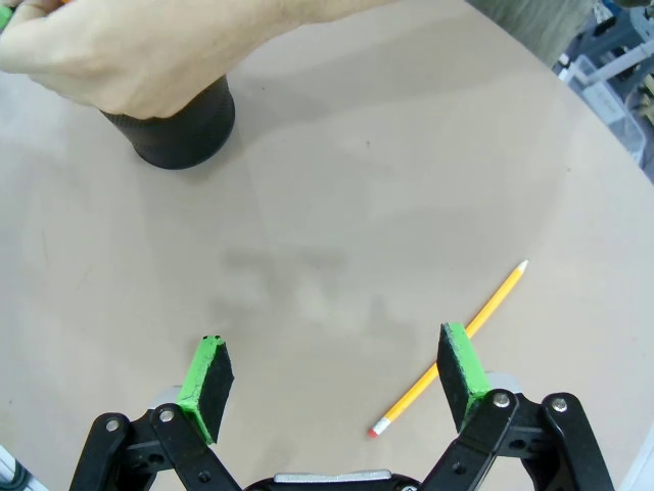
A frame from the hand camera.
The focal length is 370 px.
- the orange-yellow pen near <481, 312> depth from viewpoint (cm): 25.6
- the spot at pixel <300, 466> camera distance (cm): 23.5
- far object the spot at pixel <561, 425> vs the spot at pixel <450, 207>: spot at pixel <450, 207>
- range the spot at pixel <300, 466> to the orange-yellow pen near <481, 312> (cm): 17.3
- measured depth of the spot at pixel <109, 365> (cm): 22.3
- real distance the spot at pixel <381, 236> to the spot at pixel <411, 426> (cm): 14.0
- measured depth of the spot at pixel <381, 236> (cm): 25.6
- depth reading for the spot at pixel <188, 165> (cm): 23.9
